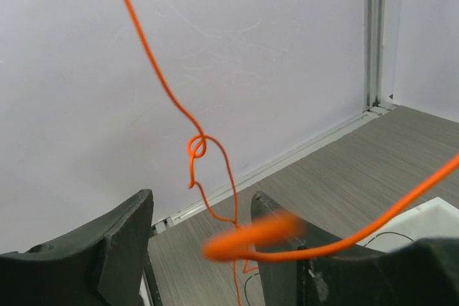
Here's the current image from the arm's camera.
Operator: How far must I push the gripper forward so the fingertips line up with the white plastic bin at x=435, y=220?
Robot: 10.6 cm
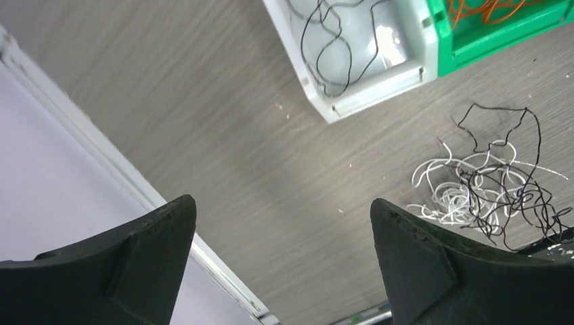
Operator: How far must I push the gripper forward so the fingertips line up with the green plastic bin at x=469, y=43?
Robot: 17.3 cm
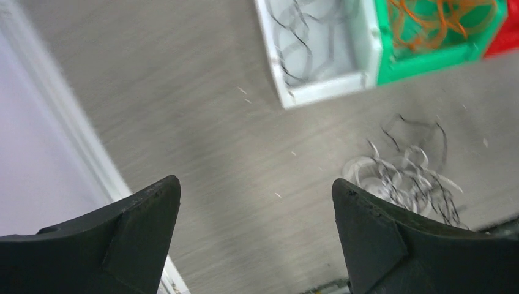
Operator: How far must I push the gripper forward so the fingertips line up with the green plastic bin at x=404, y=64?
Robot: 19.6 cm
